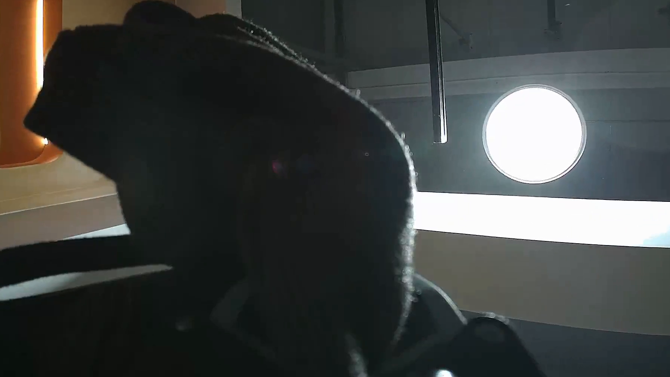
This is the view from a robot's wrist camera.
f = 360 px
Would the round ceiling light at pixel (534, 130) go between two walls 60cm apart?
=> Yes.
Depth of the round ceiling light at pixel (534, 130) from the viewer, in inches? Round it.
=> 61
